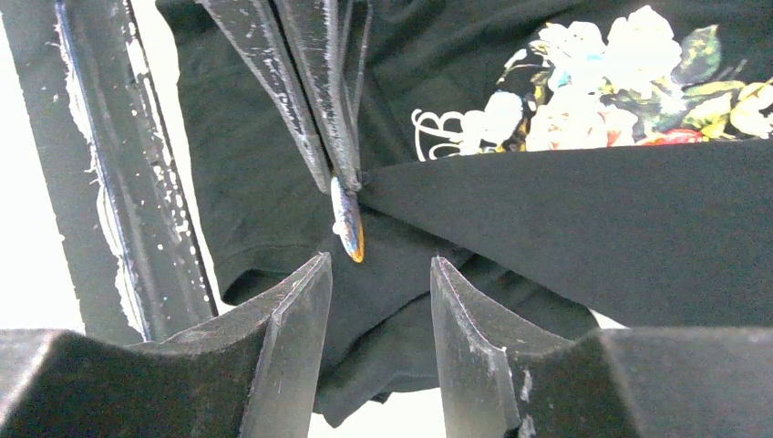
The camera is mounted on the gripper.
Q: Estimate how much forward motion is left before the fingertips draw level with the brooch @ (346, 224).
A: Something like 0.5 inches.
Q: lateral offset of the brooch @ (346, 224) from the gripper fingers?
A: I'd say 0.5 inches left.
